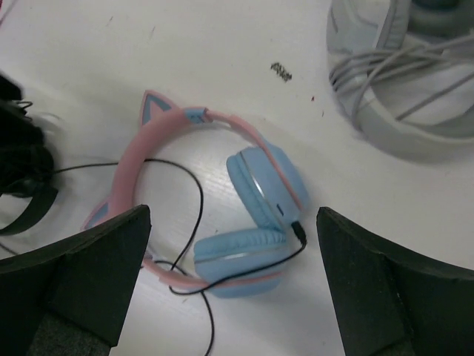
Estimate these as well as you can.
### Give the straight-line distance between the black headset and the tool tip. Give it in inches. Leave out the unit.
11.2

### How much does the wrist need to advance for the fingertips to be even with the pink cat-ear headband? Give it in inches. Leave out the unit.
6.6

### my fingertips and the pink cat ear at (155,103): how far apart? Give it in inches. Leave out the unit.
8.5

